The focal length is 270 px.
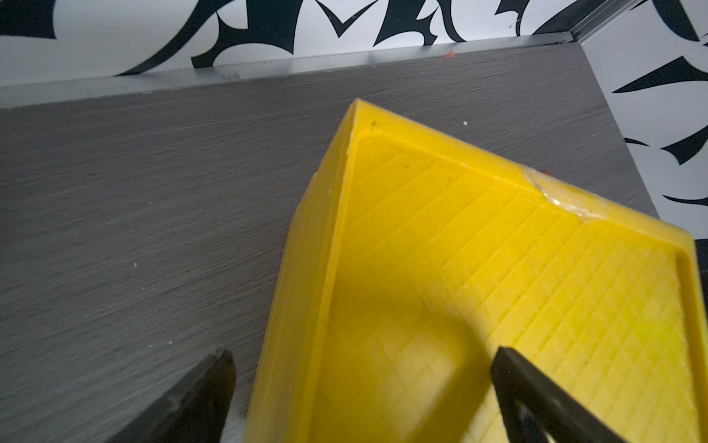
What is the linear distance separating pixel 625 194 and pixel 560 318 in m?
0.601

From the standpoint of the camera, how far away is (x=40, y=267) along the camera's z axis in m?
0.235

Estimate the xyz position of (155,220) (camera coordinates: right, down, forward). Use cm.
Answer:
(-19.1, -0.2, 26.7)

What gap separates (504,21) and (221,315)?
0.608 metres

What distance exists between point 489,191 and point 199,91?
318 mm

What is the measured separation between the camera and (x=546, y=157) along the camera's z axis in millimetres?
461

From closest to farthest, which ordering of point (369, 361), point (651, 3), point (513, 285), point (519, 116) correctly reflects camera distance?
point (369, 361), point (513, 285), point (519, 116), point (651, 3)

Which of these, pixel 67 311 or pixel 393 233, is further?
pixel 67 311

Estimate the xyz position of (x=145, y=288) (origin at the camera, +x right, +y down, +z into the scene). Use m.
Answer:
(-0.190, 0.056, 0.254)

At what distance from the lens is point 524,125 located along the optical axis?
458 millimetres

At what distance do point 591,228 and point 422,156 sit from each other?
0.316 ft

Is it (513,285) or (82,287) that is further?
(82,287)

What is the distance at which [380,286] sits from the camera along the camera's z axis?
0.095 metres

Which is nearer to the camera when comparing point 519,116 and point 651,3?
point 519,116

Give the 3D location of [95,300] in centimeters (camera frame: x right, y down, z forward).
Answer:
(-22.2, 6.3, 24.2)

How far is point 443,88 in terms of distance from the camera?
1.361 feet

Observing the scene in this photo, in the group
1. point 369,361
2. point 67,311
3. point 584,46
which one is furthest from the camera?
point 584,46

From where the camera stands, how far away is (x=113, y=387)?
236mm

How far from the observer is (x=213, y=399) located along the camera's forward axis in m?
0.092

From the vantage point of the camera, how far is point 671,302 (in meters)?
0.140

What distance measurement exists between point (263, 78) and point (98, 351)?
0.981 ft

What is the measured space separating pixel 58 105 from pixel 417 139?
35.0cm

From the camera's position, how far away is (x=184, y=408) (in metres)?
0.080
